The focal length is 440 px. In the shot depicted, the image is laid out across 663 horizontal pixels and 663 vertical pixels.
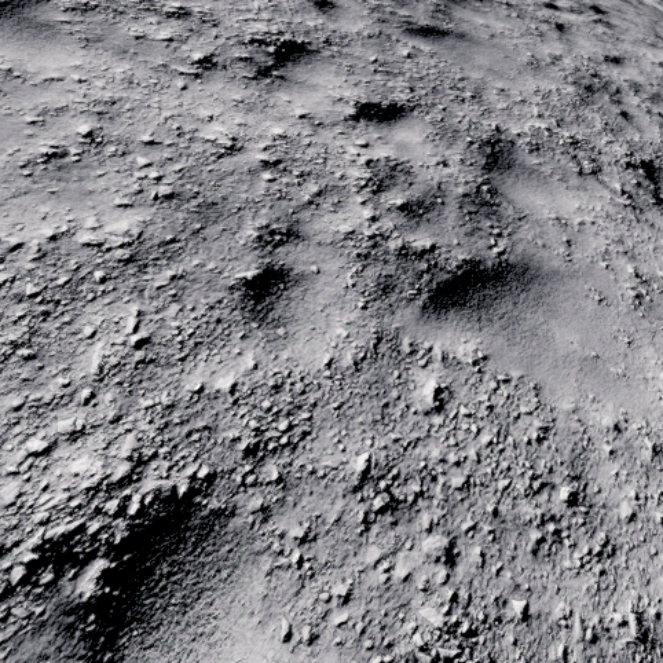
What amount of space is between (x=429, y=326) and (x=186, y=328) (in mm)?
1343

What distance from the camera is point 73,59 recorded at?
10.6 ft

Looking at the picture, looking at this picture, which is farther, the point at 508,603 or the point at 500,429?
the point at 500,429

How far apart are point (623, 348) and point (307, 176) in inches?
98.9

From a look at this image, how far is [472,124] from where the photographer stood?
415cm

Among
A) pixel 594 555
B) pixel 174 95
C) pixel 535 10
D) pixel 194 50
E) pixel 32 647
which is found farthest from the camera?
pixel 535 10

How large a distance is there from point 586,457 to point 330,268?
1.80m

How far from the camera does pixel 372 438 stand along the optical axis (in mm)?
2127

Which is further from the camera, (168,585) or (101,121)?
(101,121)

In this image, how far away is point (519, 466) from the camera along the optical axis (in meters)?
2.22

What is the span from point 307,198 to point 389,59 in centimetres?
260

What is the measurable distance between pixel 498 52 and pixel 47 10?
494 centimetres

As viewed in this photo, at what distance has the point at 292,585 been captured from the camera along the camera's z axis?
173 centimetres

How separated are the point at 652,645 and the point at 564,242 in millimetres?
2661

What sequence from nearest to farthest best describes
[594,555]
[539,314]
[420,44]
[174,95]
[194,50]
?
[594,555] → [539,314] → [174,95] → [194,50] → [420,44]

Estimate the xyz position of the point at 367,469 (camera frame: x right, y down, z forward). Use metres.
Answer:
(0.18, 0.63, 2.04)

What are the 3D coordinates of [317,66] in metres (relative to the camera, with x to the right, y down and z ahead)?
(-0.12, -2.43, 3.98)

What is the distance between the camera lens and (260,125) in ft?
10.7

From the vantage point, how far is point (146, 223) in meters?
2.53

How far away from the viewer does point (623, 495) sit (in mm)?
2259

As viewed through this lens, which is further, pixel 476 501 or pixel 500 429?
pixel 500 429

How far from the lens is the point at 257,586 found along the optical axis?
1.71 m

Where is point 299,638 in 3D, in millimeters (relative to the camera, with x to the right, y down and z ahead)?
(-108, 1108, 1649)
